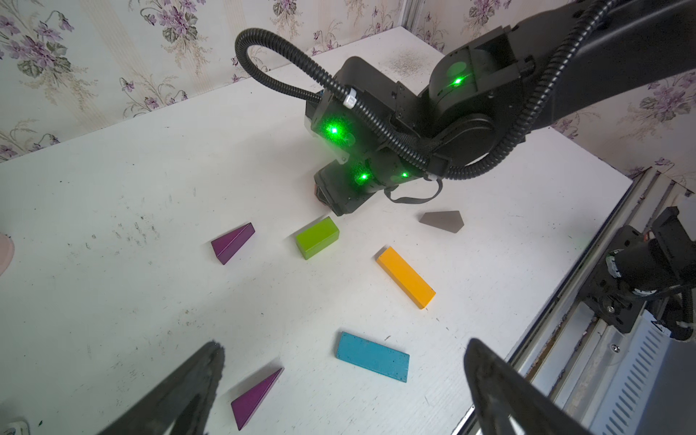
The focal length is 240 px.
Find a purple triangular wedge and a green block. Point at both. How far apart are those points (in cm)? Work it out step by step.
Purple triangular wedge: at (228, 243), depth ≈ 34.2 cm
Green block: at (320, 234), depth ≈ 36.4 cm
Offset in the image plane ≈ 12.7 cm
Depth offset = 36.4 − 34.2 = 2.2 cm
Total distance = √(offset in the image plane² + depth offset²) = √(12.7² + 2.2²) = 12.9 cm
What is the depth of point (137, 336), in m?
0.30
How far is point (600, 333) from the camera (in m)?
0.36
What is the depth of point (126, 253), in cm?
35.1
